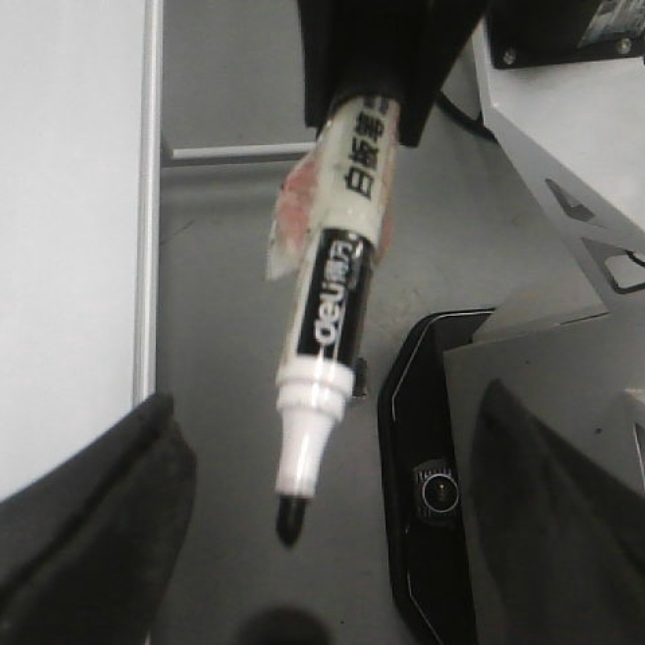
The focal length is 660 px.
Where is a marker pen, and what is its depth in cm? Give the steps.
Pixel: (315, 379)
Opposite edges: (295, 313), (362, 326)
Span in the image = sqrt((362 - 295)**2 + (326 - 313)**2) = 68 px
True span ~ 1.3 cm
Depth = focal length * true span / span in the image = 660 * 1.3 / 68 = 12.6 cm
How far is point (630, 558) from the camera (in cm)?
7.1
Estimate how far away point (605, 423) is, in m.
0.59
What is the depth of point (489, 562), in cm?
10.9
